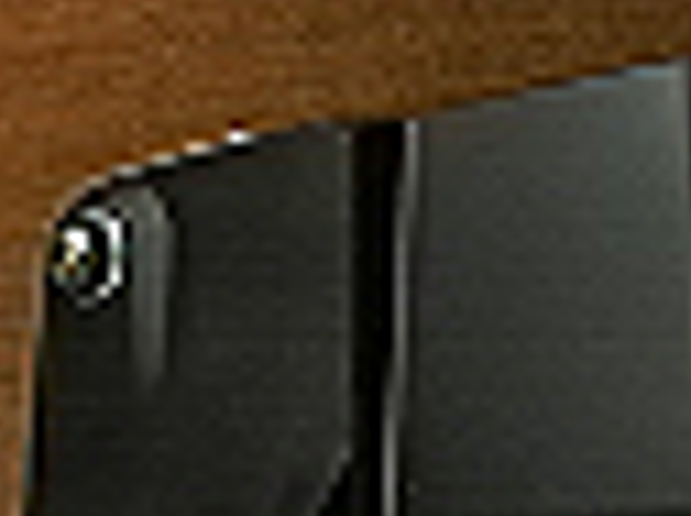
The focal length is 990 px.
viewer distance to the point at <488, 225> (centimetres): 53.7
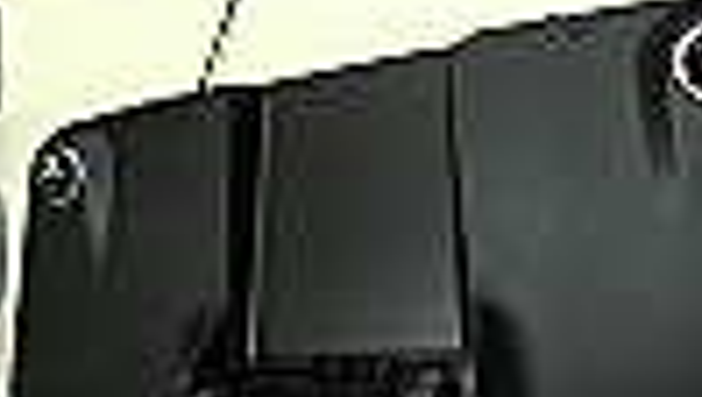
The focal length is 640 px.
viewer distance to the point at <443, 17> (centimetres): 75.5
